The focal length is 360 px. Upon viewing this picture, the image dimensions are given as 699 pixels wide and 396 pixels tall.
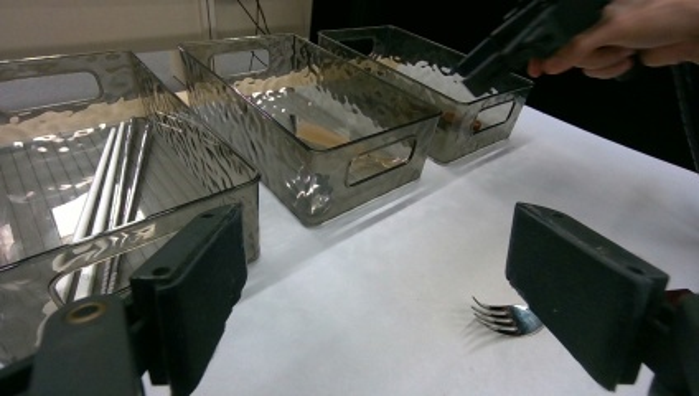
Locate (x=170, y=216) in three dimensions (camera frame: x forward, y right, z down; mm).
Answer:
(193, -97, 10)

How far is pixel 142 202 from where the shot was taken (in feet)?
0.98

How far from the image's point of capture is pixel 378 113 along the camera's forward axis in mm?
404

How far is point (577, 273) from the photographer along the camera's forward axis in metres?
0.07

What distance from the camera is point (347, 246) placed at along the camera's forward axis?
0.966 ft

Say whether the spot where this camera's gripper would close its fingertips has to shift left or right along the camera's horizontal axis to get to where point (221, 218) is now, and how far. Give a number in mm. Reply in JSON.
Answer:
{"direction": "left", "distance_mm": 41}

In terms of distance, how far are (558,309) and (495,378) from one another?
0.573 ft

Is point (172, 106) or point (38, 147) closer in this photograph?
point (172, 106)

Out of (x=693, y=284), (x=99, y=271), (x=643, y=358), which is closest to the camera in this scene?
(x=643, y=358)

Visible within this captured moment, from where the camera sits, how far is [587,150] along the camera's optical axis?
49.0cm

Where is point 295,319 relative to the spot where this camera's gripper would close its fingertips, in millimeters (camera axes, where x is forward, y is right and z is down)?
(124, -45, 73)

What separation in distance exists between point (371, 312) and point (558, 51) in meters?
0.27

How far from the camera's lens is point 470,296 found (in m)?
0.27

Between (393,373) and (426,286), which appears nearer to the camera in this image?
(393,373)

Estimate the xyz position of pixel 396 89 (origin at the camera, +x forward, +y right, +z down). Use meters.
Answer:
(0.371, 0.049, -0.113)

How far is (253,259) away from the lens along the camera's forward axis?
0.27m

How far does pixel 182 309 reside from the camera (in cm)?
6.5

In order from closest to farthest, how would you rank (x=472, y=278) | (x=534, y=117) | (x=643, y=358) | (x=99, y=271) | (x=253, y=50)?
1. (x=643, y=358)
2. (x=99, y=271)
3. (x=472, y=278)
4. (x=253, y=50)
5. (x=534, y=117)

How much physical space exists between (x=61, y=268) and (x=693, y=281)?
46.4cm

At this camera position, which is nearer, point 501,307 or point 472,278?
point 501,307

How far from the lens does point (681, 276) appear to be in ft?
1.04

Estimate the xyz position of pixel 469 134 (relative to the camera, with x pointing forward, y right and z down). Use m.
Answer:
(0.404, 0.135, -0.072)

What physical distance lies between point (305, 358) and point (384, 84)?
281 millimetres

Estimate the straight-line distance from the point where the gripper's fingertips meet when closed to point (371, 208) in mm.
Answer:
222

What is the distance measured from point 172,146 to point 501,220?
0.33 metres

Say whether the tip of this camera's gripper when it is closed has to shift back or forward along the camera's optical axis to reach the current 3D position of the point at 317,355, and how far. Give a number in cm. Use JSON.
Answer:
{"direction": "forward", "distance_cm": 10.6}
